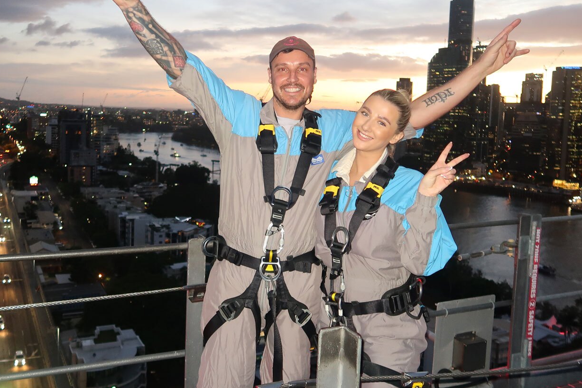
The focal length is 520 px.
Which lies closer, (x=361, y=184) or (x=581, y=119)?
(x=361, y=184)

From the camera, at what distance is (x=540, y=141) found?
212ft

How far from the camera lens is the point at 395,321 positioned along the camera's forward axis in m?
1.75

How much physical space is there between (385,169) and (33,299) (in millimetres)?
25666

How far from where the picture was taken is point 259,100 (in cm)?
203

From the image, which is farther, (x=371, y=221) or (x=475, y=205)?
(x=475, y=205)

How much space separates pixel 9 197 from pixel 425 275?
5569 centimetres

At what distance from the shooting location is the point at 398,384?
5.73 ft

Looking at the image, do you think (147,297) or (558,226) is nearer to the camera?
(147,297)

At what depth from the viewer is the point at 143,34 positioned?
1898mm

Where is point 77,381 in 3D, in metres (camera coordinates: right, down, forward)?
(-6.98, 6.11, 16.89)

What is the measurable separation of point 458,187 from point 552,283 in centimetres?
2358

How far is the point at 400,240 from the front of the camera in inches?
67.5

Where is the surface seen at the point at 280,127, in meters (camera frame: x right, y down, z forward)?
(-0.04, -0.25, 1.95)

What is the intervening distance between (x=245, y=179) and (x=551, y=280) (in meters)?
30.2

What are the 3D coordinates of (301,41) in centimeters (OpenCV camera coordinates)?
(4, -61, 205)

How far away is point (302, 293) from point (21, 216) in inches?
1727

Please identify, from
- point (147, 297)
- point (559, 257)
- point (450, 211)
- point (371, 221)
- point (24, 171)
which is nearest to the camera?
point (371, 221)

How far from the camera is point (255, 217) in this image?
1.88 m

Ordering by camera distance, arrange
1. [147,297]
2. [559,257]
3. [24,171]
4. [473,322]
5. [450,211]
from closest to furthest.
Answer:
[473,322] → [147,297] → [559,257] → [450,211] → [24,171]

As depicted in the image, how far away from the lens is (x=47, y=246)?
96.9 ft

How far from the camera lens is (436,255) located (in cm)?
172

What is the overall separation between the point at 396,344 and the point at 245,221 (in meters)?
0.65
